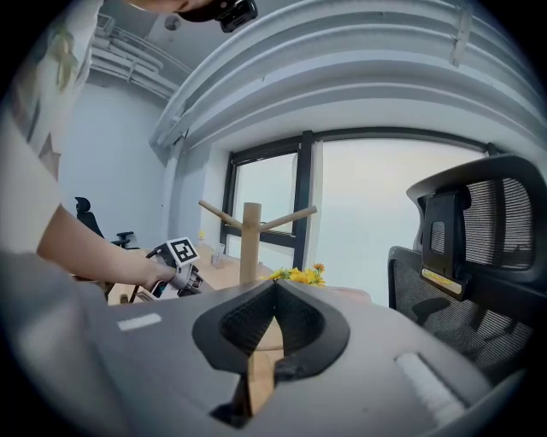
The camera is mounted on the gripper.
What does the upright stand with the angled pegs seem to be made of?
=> It seems to be made of wood.
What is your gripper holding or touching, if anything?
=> Apparently a light wooden piece between its jaws.
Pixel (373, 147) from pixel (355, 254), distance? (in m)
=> 0.788
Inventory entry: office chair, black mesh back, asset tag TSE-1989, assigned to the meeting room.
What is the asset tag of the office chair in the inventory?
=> TSE-1989
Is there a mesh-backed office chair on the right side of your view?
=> Yes, a dark mesh-backed chair is on the right.
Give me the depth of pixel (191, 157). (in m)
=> 1.418
